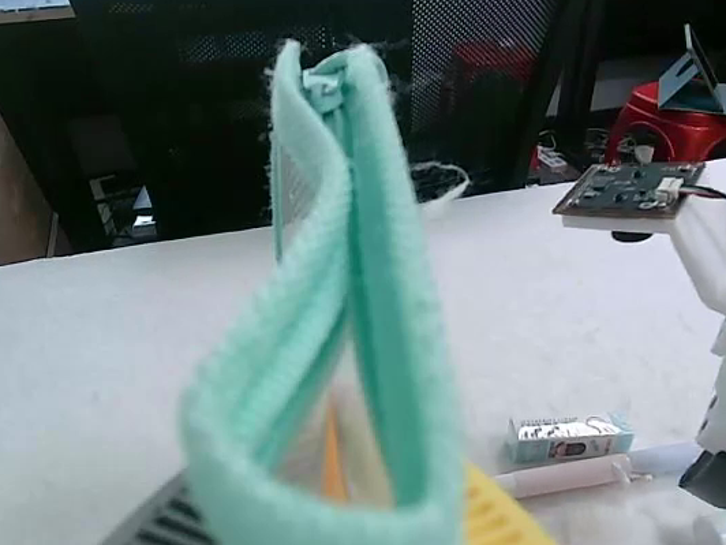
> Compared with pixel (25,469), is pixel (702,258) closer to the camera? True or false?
true
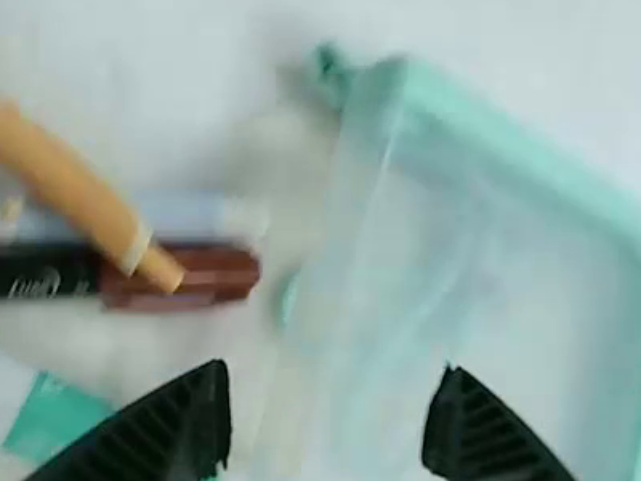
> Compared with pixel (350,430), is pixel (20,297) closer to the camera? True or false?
true
